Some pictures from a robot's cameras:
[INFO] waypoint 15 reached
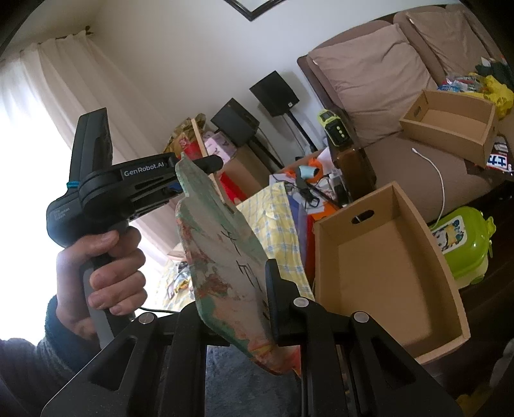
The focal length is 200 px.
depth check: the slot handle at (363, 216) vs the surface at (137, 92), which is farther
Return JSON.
{"value": "surface at (137, 92)"}
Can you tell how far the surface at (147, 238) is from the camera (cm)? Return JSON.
{"value_cm": 82.1}
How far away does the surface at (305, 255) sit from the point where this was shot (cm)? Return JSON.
{"value_cm": 44.6}
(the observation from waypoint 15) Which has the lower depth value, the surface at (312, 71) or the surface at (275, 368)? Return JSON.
{"value": "surface at (275, 368)"}
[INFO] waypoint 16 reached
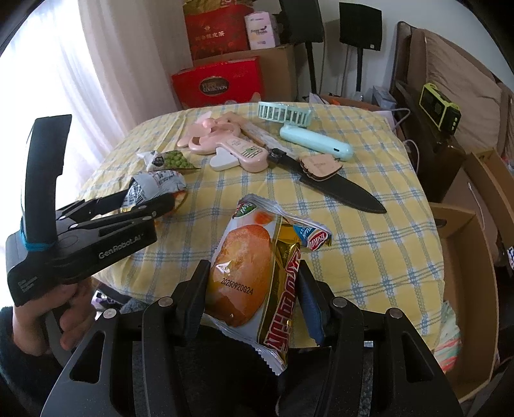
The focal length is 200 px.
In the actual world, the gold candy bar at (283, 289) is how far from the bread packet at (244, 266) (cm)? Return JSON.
{"value_cm": 2.3}
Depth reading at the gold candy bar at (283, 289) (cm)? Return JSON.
{"value_cm": 9.4}
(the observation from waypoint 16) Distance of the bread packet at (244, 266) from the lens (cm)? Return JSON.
{"value_cm": 9.6}
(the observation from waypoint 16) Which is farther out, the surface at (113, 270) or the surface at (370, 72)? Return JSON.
{"value": "surface at (370, 72)"}
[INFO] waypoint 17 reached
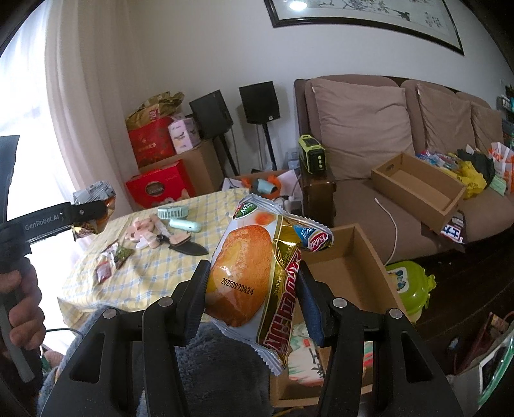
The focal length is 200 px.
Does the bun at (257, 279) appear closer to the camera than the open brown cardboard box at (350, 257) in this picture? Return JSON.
{"value": true}
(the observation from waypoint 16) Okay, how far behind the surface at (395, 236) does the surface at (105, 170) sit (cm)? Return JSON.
{"value_cm": 17.3}
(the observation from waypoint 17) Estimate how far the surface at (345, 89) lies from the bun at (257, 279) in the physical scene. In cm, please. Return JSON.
{"value_cm": 101.3}
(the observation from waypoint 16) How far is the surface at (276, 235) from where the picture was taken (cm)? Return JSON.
{"value_cm": 10.5}
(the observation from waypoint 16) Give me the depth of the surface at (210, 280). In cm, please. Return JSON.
{"value_cm": 9.8}
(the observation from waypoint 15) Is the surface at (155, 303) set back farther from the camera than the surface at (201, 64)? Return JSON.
{"value": false}
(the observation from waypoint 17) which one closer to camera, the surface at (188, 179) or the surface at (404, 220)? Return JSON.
{"value": "surface at (404, 220)"}
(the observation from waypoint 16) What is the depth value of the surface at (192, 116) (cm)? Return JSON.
{"value_cm": 38.1}
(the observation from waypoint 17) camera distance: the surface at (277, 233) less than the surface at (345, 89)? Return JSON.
{"value": true}
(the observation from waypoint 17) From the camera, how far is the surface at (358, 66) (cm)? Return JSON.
{"value_cm": 83.6}
